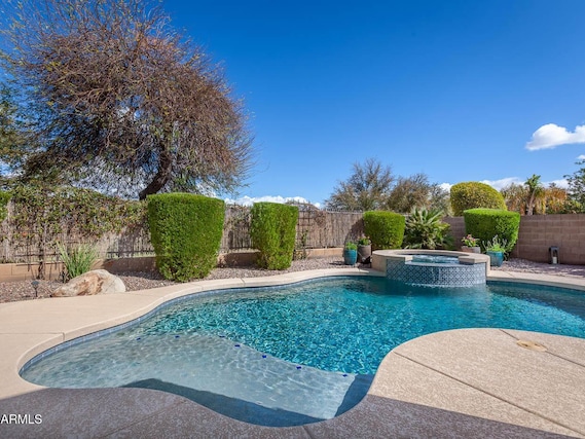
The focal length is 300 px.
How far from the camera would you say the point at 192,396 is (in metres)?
2.68

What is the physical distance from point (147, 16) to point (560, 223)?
49.5ft

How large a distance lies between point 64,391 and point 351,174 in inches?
991

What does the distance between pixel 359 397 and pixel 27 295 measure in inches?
248

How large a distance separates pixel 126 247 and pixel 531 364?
8293 mm

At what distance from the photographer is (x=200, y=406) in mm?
2066

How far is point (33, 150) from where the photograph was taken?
9.77 m

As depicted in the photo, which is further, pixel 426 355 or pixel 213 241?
pixel 213 241

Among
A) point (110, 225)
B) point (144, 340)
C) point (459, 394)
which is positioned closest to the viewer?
point (459, 394)

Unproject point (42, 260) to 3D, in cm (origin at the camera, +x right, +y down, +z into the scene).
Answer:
(-560, 92, 675)

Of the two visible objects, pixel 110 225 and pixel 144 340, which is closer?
pixel 144 340

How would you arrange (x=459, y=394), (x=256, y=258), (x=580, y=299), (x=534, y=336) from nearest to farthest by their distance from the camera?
(x=459, y=394) → (x=534, y=336) → (x=580, y=299) → (x=256, y=258)

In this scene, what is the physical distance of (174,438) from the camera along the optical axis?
1.71 meters

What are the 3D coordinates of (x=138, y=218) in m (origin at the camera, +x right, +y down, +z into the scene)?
(-4.04, -0.03, 7.87)

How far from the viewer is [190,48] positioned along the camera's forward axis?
33.0 ft

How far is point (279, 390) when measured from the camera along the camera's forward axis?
284 cm

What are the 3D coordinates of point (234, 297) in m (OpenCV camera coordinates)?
(-1.23, 1.67, 6.39)

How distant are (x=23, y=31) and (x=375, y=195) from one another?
2185 cm

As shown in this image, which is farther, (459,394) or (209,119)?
(209,119)

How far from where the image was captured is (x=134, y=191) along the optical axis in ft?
37.6

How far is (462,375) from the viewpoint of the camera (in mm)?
2428

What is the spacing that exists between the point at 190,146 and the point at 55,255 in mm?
5278

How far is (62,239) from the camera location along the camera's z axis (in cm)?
699
